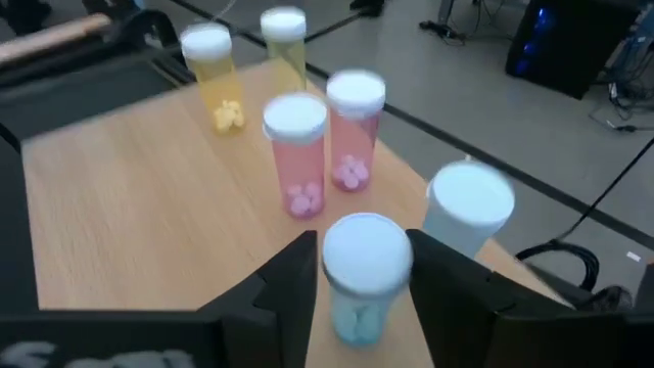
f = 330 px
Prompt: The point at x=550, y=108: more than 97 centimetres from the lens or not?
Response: yes

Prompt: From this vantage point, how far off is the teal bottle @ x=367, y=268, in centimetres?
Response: approximately 9 centimetres

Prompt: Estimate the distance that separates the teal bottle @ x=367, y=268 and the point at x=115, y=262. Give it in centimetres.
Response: approximately 13 centimetres

